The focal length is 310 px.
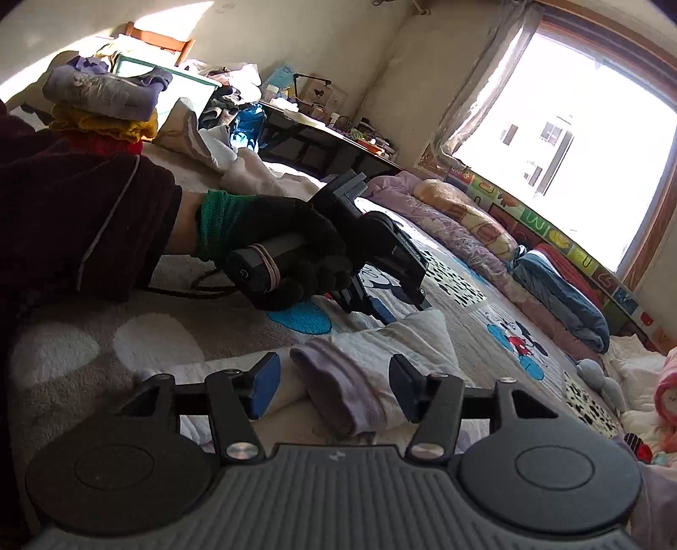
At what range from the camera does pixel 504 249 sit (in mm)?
1244

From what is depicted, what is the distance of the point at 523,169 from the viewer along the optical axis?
60.72 inches

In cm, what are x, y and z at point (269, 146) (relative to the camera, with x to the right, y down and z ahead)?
(-34.0, -72.5, 151.2)

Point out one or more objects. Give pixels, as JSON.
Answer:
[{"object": "cluttered desk", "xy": [329, 140]}, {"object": "white cloth", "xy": [406, 339]}]

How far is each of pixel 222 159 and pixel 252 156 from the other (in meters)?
0.103

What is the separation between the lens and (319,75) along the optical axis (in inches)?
72.02

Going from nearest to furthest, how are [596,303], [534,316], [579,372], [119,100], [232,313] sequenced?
[232,313] → [119,100] → [579,372] → [534,316] → [596,303]

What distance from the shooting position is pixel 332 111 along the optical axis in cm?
208.6

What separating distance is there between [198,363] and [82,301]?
0.384 feet

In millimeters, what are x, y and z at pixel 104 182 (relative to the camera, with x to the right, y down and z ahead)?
(-158, -70, 165)

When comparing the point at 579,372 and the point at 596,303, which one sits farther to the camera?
the point at 596,303

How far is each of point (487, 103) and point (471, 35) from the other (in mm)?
677

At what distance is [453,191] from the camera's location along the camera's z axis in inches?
59.43

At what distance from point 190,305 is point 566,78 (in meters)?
2.317

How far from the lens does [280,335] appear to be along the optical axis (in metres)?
0.293

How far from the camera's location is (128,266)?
0.193m

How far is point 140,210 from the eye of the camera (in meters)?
0.192

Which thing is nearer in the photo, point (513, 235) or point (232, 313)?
point (232, 313)
